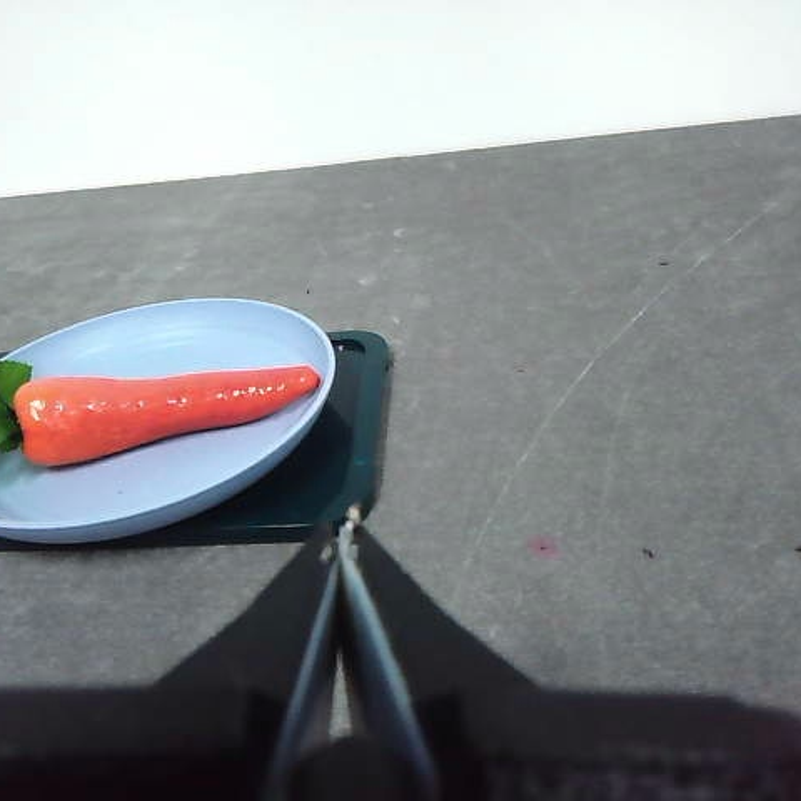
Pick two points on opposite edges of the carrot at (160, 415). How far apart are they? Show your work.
Physical size ≈ 11.5 cm
Opposite edges: (19, 422), (276, 410)
Apparent size = √((276 − 19)² + (422 − 410)²) = 257 px
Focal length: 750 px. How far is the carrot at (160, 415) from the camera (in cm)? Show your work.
Distance from the camera = focal length × physical size ÷ apparent size = 750 × 11.5 ÷ 257 = 33.6 cm
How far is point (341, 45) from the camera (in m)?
0.69
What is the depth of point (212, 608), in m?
0.28
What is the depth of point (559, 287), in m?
0.46
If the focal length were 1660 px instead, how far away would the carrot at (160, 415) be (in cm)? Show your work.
Distance from the camera = focal length × physical size ÷ apparent size = 1660 × 11.5 ÷ 257 = 74.3 cm
